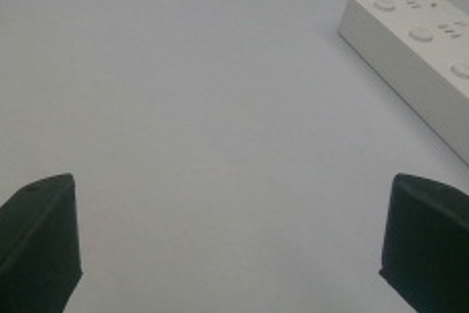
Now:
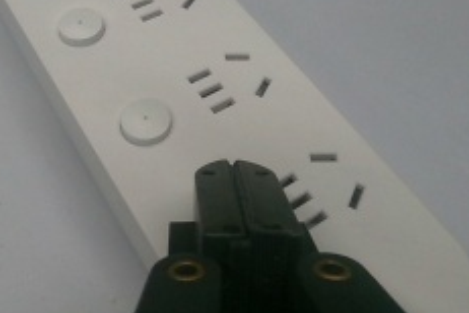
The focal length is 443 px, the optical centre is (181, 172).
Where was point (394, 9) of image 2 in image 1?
out of view
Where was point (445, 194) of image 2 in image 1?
out of view
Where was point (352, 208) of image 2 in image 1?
out of view
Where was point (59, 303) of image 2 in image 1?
[404, 151]
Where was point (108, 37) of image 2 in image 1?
[436, 40]
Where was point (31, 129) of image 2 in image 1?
[370, 85]
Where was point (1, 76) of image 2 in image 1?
[348, 63]
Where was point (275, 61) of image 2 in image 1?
out of view
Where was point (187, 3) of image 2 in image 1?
out of view
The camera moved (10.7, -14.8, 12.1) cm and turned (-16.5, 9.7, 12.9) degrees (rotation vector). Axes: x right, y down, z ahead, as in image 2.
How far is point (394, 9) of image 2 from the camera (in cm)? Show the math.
Same point in image 1: out of view, so can't triangulate
Depth ≈ 19.6 cm
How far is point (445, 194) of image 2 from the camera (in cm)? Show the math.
Same point in image 1: out of view, so can't triangulate
Depth ≈ 15.4 cm
